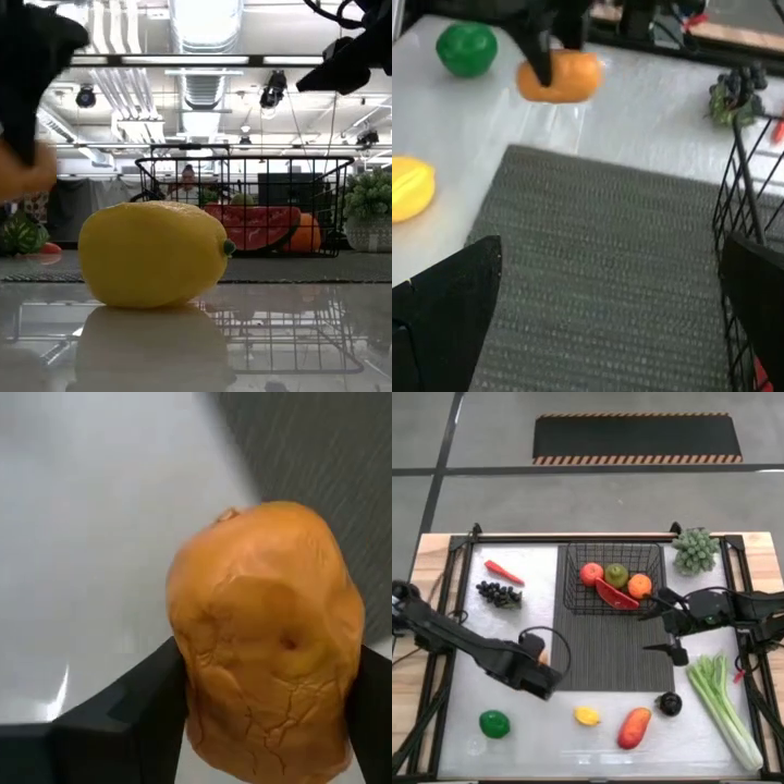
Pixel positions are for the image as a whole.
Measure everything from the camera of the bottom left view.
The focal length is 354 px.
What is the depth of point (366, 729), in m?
0.083
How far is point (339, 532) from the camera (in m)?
0.174
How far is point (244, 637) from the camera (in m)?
0.074
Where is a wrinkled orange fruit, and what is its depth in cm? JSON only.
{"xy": [266, 663], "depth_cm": 7.6}
